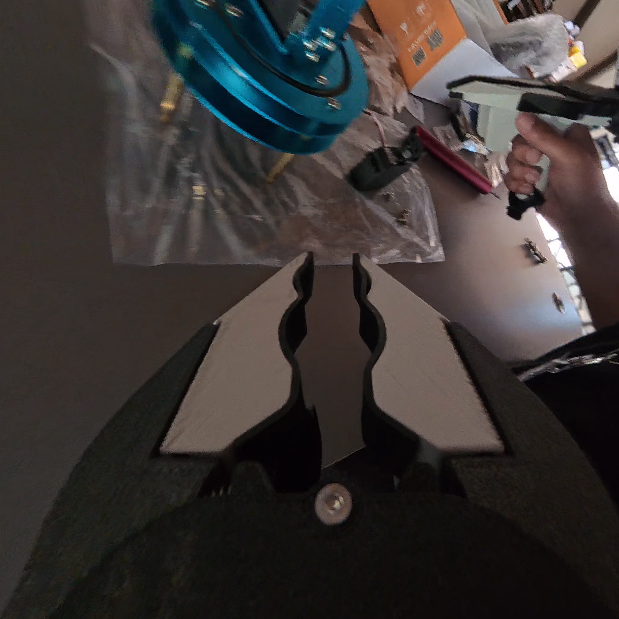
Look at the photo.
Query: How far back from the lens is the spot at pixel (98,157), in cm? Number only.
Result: 17.4
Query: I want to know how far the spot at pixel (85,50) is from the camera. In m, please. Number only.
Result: 0.185
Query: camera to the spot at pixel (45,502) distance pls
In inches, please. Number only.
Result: 5.3
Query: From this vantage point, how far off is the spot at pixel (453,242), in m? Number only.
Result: 0.362
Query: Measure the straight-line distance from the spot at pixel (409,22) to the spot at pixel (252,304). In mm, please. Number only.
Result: 470
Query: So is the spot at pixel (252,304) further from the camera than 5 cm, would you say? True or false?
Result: True.
